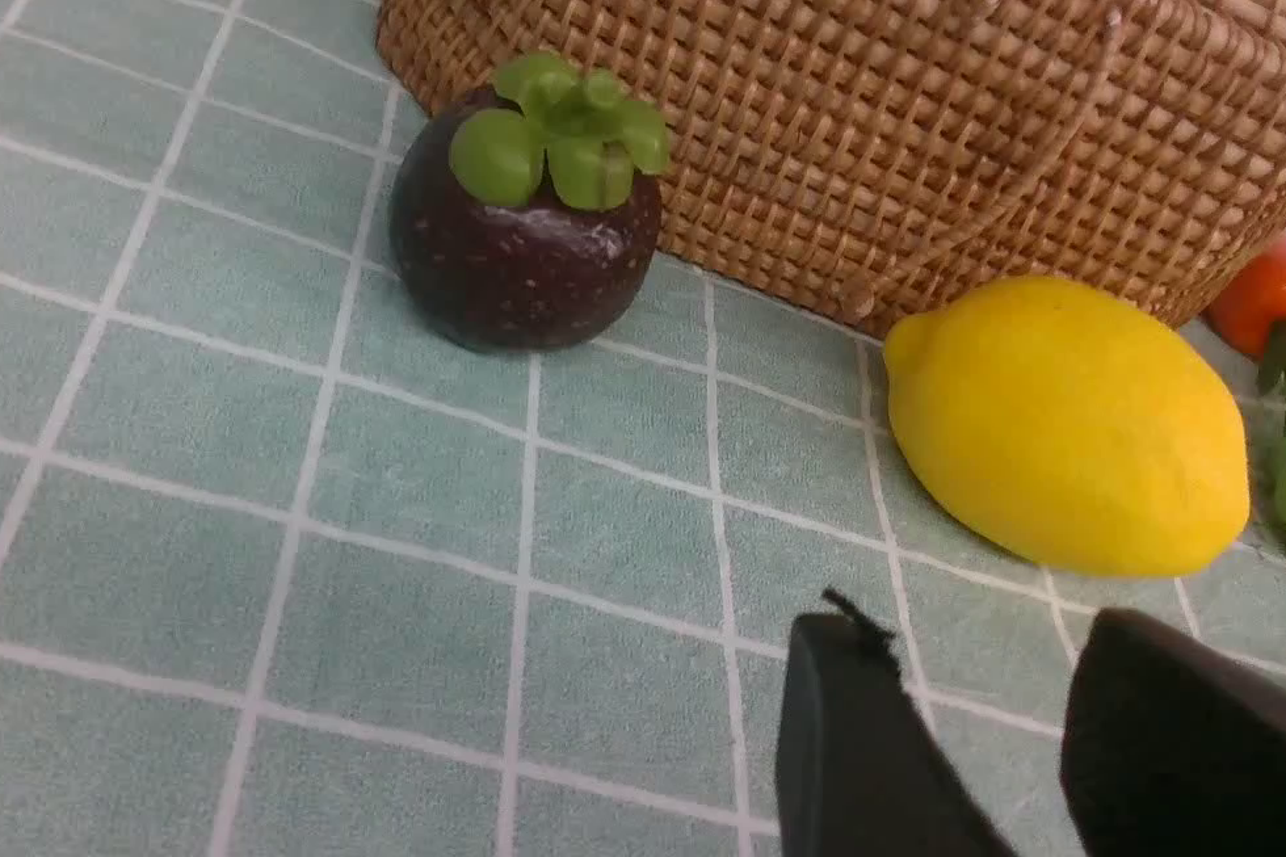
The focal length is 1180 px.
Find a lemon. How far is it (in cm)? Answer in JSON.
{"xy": [1071, 425], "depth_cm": 27.0}
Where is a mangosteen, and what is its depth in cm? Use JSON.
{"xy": [528, 219], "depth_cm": 25.1}
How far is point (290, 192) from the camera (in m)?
0.298
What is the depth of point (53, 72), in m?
0.292
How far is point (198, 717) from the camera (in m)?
0.198
